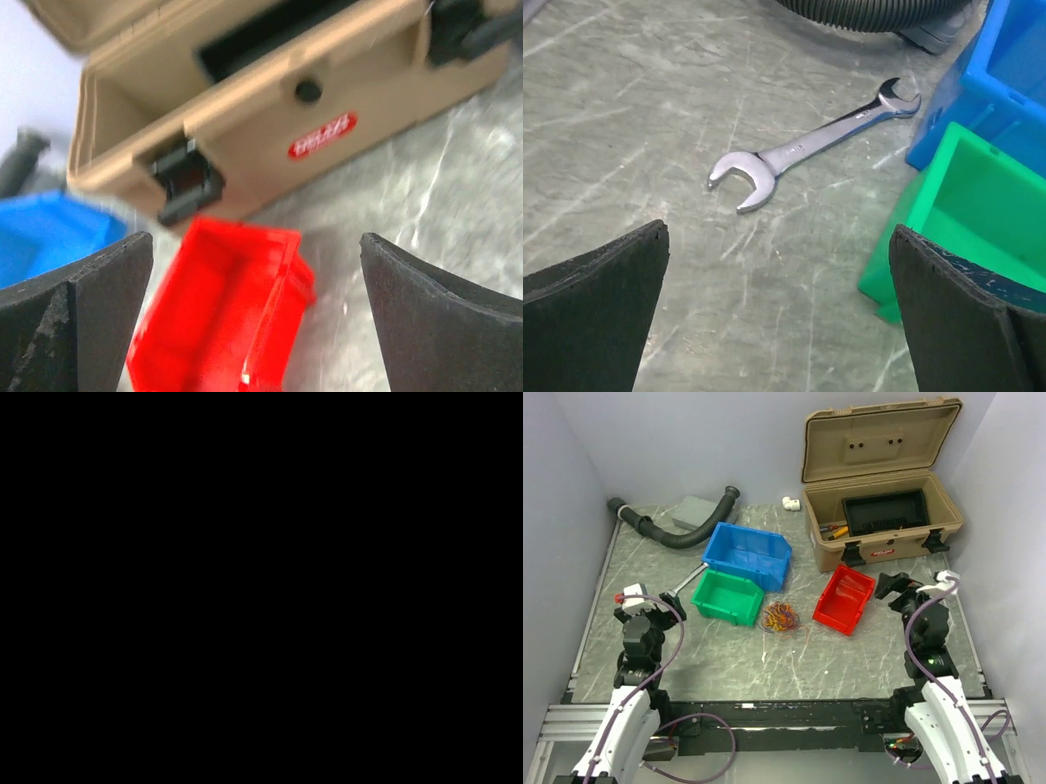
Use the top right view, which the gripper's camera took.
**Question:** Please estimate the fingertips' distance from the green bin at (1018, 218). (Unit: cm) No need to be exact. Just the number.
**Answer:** 23

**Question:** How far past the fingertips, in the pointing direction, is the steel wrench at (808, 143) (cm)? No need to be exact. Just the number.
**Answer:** 14

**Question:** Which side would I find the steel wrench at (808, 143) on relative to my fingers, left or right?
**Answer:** right

